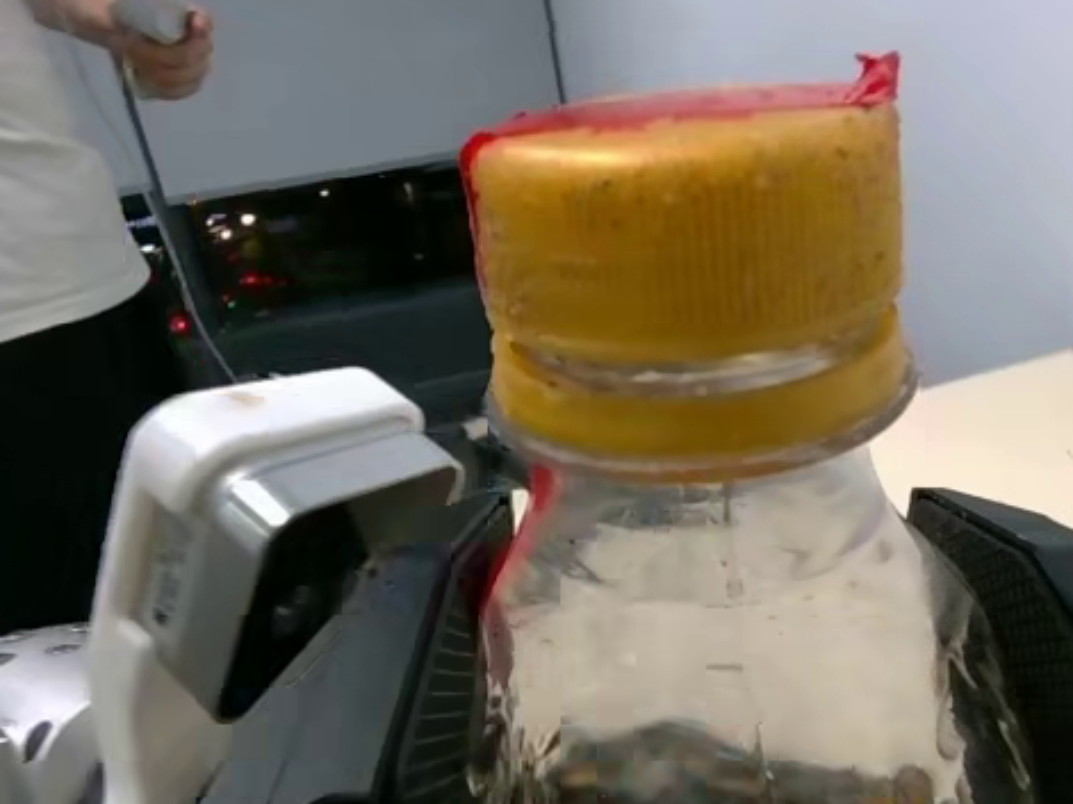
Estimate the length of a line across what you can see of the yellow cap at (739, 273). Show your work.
Real size ≈ 3.1 cm
Edge pixels: (485, 297), (900, 258)
Size in pixels = √((900 − 485)² + (297 − 258)²) = 417 px
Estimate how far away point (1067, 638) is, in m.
0.070
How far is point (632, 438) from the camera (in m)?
0.066
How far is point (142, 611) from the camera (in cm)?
13.1
